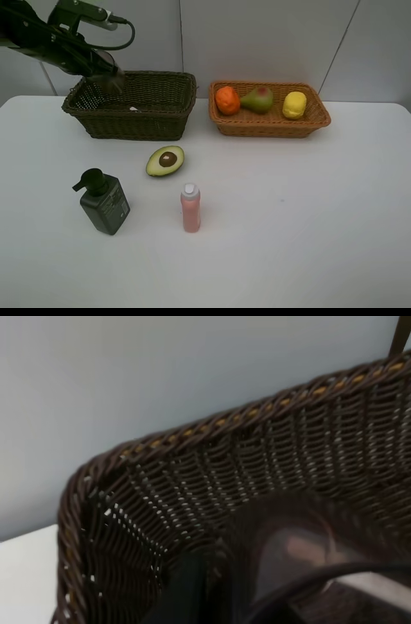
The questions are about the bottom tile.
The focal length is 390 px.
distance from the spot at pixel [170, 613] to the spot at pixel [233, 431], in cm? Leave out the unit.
15.7
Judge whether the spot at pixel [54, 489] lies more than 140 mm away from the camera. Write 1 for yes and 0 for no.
1
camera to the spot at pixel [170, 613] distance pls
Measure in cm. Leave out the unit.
8.6
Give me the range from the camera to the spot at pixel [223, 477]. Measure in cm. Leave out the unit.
25.7
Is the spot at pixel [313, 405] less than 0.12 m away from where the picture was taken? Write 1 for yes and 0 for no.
0
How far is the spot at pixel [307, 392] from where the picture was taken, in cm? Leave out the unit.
23.1
